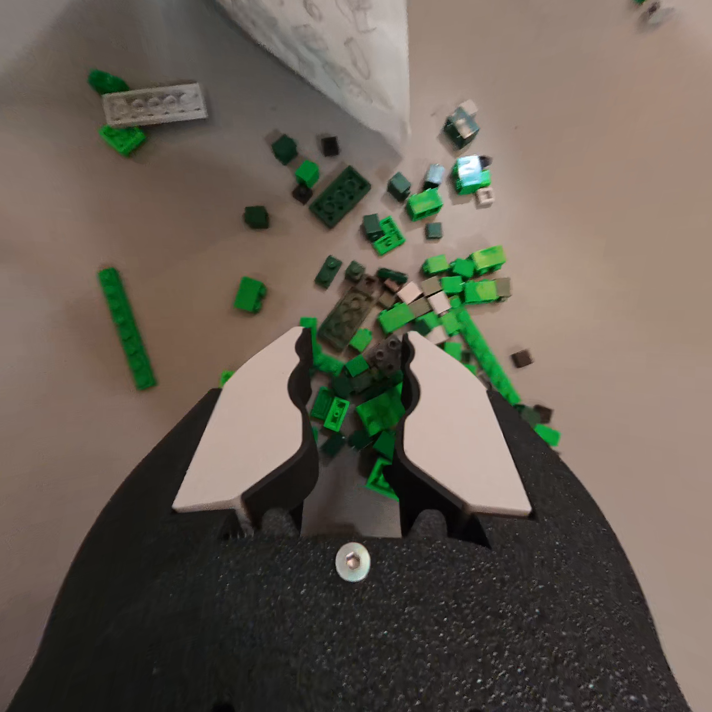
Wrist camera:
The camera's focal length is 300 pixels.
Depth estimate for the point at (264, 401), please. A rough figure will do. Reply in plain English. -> The point at (264, 401) appears at a camera distance of 0.09m.
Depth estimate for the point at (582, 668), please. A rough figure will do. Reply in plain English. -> The point at (582, 668) appears at a camera distance of 0.04m.
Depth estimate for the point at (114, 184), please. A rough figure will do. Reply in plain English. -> The point at (114, 184) appears at a camera distance of 0.16m.
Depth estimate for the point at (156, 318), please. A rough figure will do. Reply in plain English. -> The point at (156, 318) appears at a camera distance of 0.15m.
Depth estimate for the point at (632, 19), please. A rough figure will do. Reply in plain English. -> The point at (632, 19) appears at a camera distance of 0.17m.
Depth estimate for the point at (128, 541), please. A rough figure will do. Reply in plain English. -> The point at (128, 541) appears at a camera distance of 0.06m.
